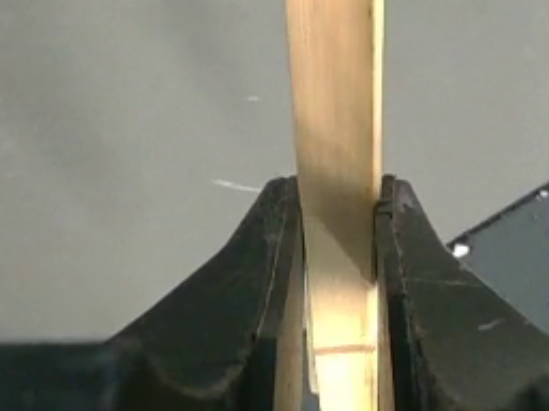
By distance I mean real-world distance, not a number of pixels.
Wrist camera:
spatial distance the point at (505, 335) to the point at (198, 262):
22.6 cm.
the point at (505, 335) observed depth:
8.0 cm.
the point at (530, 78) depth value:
28.6 cm.
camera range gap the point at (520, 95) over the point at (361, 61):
18.2 cm.
